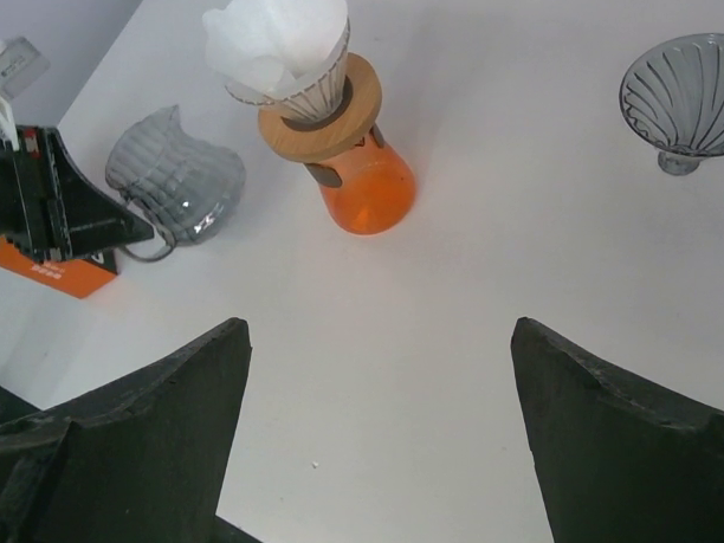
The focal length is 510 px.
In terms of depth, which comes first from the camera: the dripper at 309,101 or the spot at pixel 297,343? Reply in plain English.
It's the dripper at 309,101.
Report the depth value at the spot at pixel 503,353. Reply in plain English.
I'd estimate 40.4 cm.
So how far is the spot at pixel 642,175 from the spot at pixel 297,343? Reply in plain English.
33.7 cm or so.
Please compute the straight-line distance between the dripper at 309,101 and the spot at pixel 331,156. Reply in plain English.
I'd say 4.8 cm.
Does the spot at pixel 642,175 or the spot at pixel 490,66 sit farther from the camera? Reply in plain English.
The spot at pixel 490,66, I'd say.
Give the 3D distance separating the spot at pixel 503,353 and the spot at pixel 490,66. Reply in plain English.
30.5 cm
